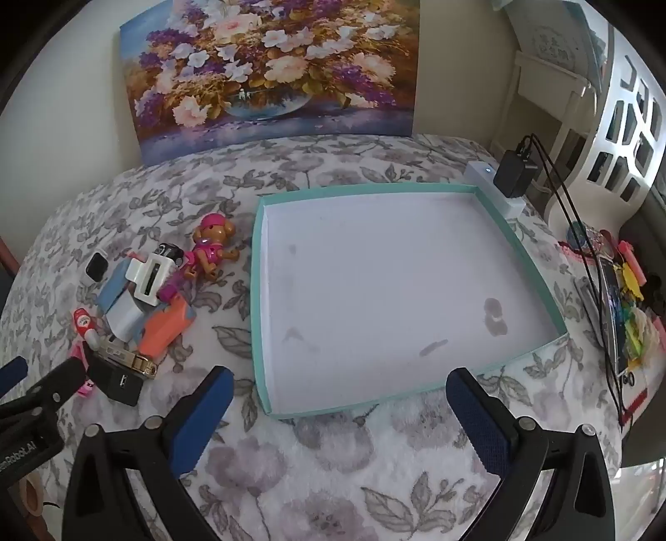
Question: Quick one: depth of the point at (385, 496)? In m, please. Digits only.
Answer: 0.143

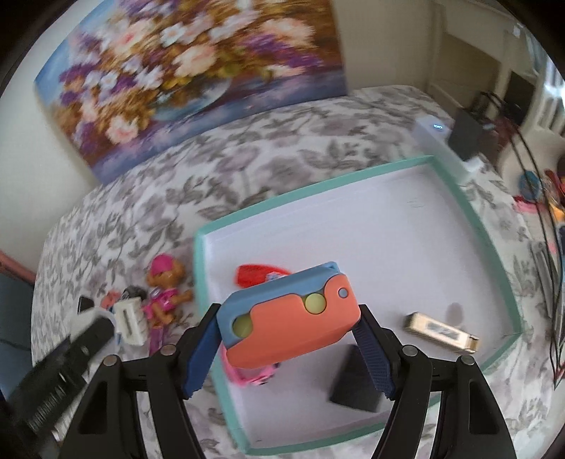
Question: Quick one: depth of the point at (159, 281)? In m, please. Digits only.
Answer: 0.204

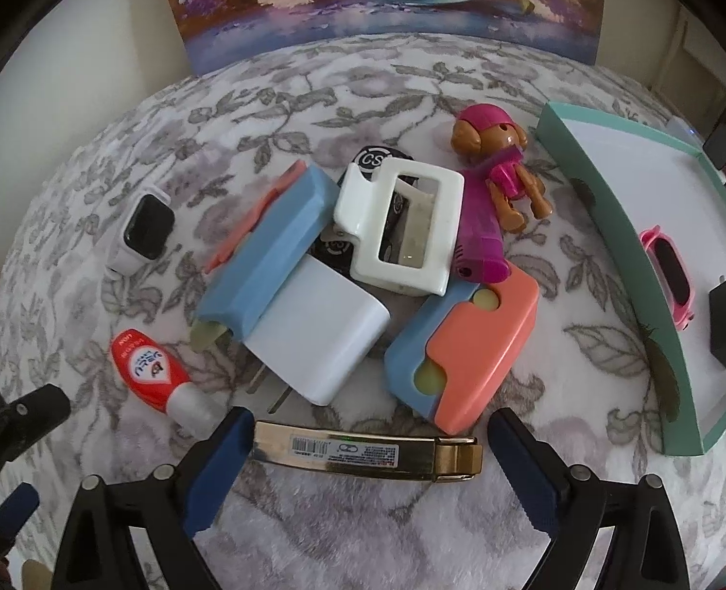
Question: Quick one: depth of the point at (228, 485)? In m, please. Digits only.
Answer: 0.076

